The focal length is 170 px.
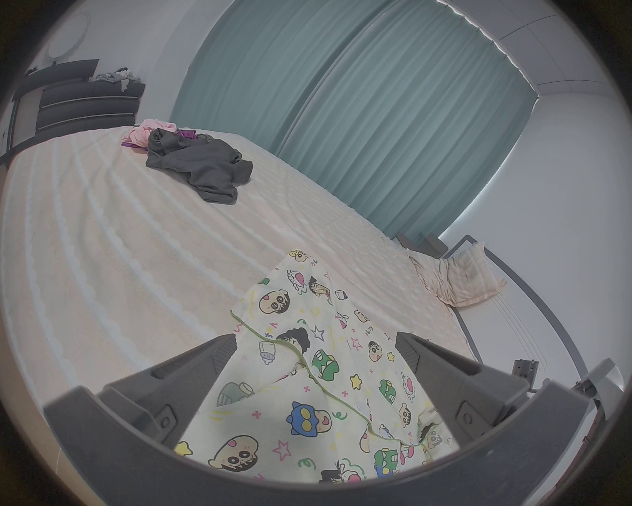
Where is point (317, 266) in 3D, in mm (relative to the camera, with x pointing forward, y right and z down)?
(394, 6, 31)

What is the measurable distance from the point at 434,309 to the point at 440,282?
0.324 meters

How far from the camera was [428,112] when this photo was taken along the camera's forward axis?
974 mm

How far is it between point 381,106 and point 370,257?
4.215ft

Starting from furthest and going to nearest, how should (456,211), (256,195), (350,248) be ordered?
(456,211) → (350,248) → (256,195)

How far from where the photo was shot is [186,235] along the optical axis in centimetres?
25.6

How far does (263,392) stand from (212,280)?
169 mm

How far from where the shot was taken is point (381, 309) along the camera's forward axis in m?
0.422

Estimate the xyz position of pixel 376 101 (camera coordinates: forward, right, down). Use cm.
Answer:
(103.4, 48.9, -120.3)

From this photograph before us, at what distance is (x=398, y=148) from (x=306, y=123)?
792 mm

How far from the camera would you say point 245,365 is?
17.0 centimetres

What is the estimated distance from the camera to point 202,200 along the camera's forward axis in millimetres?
345

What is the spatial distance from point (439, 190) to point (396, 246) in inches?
30.75

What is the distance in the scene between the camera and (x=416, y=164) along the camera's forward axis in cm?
121.5

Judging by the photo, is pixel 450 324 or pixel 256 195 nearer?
pixel 256 195

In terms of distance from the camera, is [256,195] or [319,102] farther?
[319,102]

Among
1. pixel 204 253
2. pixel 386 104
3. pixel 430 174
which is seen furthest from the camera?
pixel 430 174

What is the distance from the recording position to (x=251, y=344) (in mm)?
195

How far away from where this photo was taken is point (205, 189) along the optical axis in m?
0.350

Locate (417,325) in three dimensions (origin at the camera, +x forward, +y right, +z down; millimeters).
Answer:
(480, 336, 238)

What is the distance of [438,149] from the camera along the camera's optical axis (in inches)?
43.40

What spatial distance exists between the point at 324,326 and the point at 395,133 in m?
1.524

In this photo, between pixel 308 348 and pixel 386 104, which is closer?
pixel 308 348
